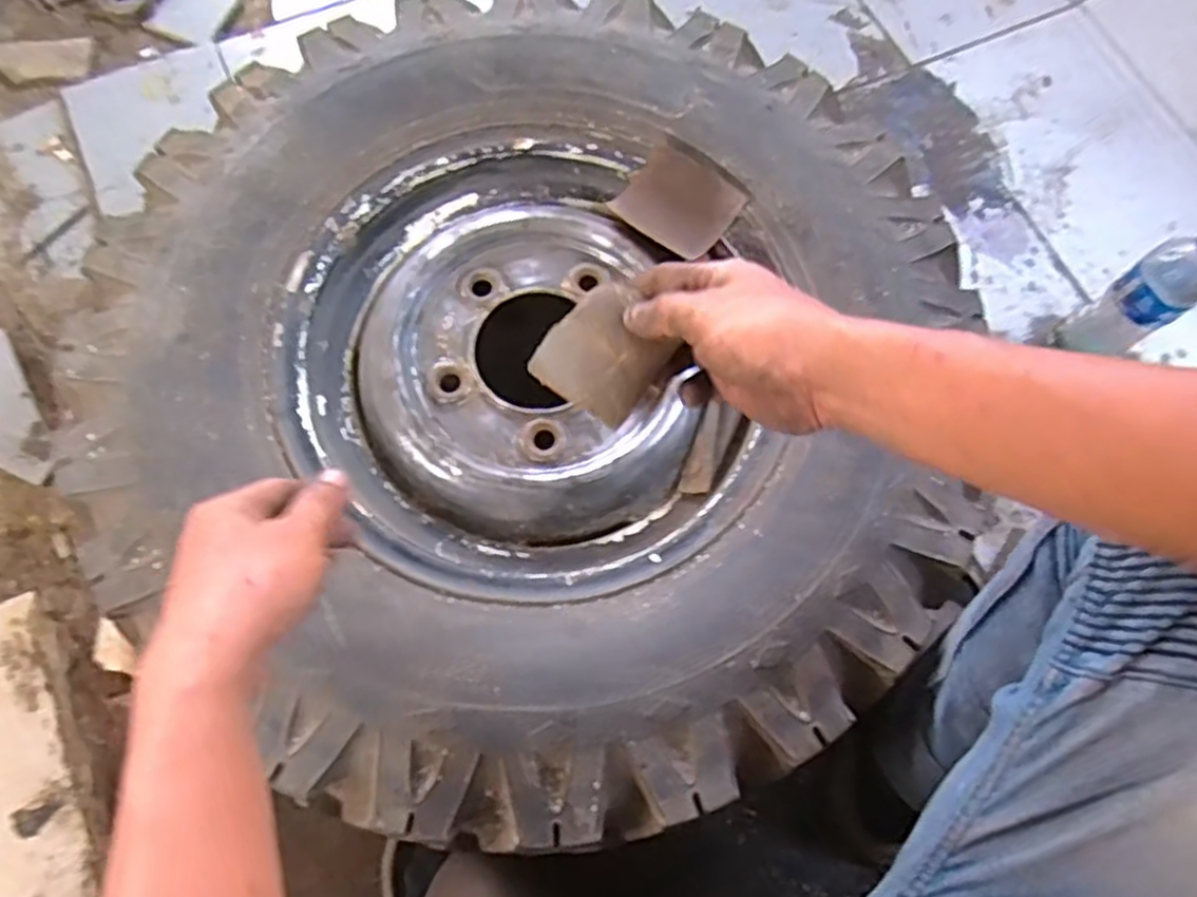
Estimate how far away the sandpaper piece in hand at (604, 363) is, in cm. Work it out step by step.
Edge pixels: (633, 285), (547, 388)
Real size: about 7.6 cm
Size in pixels = sqrt((633 - 547)^2 + (388 - 285)^2) = 134 px
Focal length: about 770 px
Distance = focal length * real size / size in pixels = 770 * 7.6 / 134 = 43.7 cm
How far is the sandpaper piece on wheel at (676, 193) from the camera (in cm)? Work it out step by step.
Edge pixels: (634, 171), (721, 238)
Real size: about 10.0 cm
Size in pixels = sqrt((721 - 634)^2 + (238 - 171)^2) = 110 px
Distance = focal length * real size / size in pixels = 770 * 10.0 / 110 = 70.0 cm
